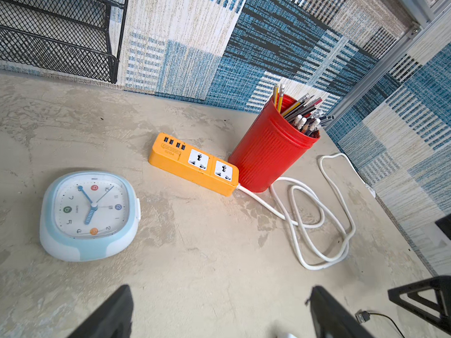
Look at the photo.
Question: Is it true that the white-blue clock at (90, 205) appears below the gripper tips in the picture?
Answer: no

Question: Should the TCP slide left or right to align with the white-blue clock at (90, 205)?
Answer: left

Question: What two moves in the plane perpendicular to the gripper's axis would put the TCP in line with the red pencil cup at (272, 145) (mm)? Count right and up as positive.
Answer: 82, -29

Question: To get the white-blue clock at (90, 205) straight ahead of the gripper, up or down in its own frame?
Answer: down

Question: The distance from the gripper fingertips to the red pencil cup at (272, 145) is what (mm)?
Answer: 293

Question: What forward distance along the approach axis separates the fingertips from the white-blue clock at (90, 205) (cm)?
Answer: 13.5

